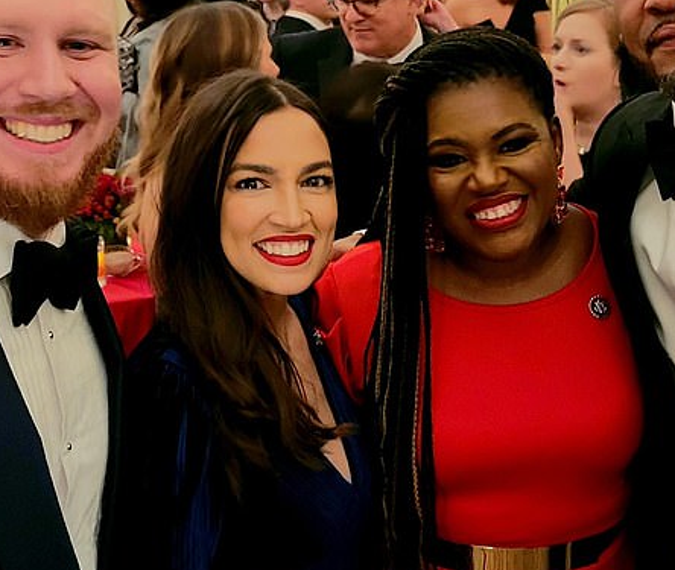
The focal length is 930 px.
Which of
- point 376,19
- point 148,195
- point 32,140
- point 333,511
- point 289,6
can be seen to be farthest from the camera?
point 289,6

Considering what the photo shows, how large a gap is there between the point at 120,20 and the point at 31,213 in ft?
23.1

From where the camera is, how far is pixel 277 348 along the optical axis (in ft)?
5.01

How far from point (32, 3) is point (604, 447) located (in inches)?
43.1

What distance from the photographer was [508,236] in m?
1.54

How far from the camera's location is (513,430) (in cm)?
152

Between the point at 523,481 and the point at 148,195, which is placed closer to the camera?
the point at 523,481

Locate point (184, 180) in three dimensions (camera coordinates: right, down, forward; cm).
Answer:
(-24, -17, 148)

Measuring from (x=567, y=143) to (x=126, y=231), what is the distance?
1.50 m

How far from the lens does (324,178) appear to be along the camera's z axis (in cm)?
150

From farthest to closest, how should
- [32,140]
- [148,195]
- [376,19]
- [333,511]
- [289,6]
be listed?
[289,6], [376,19], [148,195], [333,511], [32,140]

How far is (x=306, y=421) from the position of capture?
4.85 feet

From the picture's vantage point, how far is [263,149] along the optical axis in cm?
145

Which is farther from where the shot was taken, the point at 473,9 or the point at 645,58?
the point at 473,9

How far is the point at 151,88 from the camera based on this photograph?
2918 millimetres

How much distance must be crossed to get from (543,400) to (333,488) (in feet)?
1.23

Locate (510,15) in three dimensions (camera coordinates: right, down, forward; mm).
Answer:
(926, -1445, 4901)

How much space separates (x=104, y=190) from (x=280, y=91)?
1.87 m

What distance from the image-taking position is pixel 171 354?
143 centimetres

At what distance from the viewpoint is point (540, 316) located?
159cm

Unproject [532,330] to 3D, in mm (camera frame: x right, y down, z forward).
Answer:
(336, 78, 1589)

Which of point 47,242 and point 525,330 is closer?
point 47,242

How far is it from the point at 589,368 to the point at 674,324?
0.57 ft
